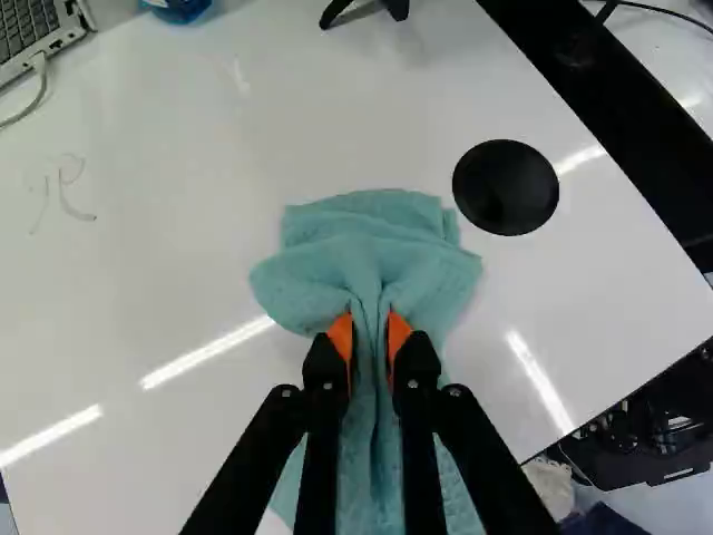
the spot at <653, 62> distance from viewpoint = 235 millimetres
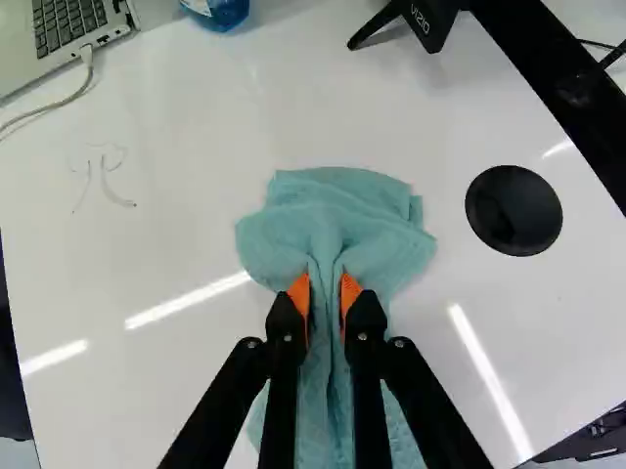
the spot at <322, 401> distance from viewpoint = 159 millimetres
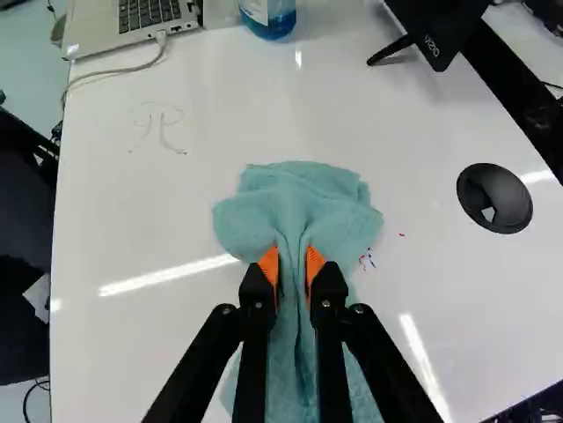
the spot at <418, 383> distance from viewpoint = 87 millimetres
